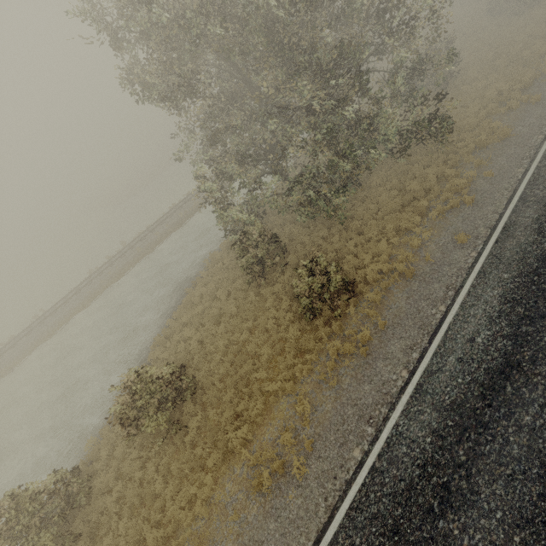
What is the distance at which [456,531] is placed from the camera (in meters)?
6.21

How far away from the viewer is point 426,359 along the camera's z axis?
358 inches

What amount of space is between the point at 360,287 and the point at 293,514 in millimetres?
8408

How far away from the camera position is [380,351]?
10.2 m

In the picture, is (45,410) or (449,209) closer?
(449,209)

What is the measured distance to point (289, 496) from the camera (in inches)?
327

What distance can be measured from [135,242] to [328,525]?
101 feet

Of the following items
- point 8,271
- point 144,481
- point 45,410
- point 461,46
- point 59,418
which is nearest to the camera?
point 144,481

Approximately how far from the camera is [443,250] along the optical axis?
472 inches

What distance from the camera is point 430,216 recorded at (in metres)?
13.4

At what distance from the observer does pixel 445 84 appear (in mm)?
22469

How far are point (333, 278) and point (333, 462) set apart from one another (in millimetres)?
6399

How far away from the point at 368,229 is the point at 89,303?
27129 millimetres

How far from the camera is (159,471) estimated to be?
36.3 feet

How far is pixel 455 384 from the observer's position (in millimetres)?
8195

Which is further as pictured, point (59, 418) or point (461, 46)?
point (461, 46)

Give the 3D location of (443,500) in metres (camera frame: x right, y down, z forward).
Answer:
(4.15, 5.54, 6.65)

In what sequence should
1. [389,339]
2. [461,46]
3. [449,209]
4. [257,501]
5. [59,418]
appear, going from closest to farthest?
1. [257,501]
2. [389,339]
3. [449,209]
4. [59,418]
5. [461,46]

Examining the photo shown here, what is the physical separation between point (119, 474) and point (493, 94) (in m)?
30.9

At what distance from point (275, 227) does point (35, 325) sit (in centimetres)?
2646

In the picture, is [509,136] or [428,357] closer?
[428,357]

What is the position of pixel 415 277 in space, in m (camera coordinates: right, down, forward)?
(6.11, 0.20, 11.67)
